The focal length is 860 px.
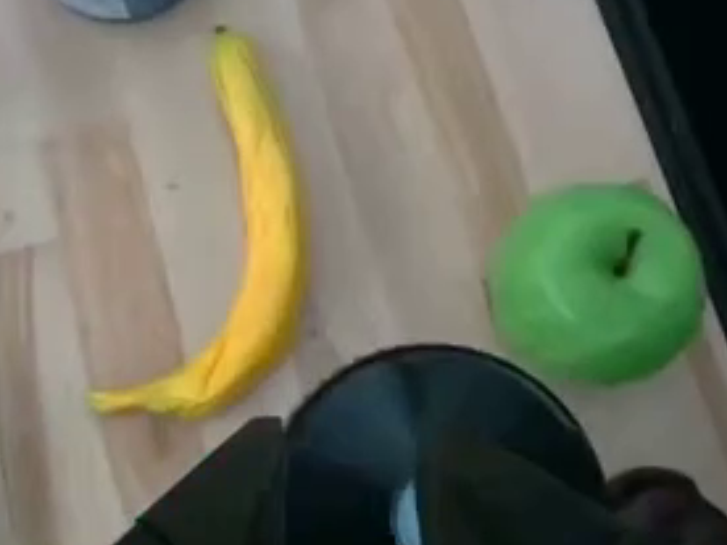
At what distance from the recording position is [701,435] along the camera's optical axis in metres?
0.379

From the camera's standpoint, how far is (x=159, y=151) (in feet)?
1.261

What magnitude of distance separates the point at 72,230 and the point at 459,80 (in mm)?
191

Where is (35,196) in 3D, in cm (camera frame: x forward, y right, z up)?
(37.4, -14.8, 3.5)

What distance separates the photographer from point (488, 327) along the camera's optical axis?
381 millimetres

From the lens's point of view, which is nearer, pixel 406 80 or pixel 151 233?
pixel 151 233

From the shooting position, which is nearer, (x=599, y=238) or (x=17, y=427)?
(x=599, y=238)

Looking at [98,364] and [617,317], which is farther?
[98,364]

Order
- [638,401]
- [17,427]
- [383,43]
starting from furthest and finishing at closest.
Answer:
1. [383,43]
2. [638,401]
3. [17,427]

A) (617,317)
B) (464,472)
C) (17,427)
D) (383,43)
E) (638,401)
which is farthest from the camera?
(383,43)

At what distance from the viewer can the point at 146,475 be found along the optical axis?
350mm

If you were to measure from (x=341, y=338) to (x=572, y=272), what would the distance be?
105 millimetres

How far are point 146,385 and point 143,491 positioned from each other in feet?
0.150

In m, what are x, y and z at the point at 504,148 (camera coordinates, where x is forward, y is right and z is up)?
(0.402, 0.063, 0.057)

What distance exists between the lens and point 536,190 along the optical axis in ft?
1.306

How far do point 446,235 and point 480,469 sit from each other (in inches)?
11.92

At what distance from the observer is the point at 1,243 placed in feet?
1.203

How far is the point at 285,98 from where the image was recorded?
15.62 inches

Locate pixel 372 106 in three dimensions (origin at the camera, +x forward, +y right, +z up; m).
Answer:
(0.400, 0.003, 0.077)

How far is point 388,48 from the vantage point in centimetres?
40.8

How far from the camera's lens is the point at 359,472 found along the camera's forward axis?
0.152 meters

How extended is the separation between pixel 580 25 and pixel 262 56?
153 millimetres
